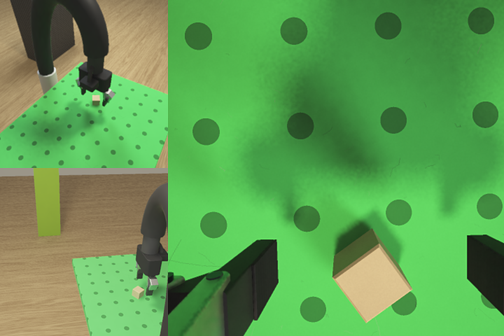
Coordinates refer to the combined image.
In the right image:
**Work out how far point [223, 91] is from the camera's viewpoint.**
15.1 cm

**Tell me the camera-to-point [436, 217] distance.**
15.0 cm

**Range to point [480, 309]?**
15.0 cm

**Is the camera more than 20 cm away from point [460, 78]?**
No

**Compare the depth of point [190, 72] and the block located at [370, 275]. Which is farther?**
Point [190, 72]

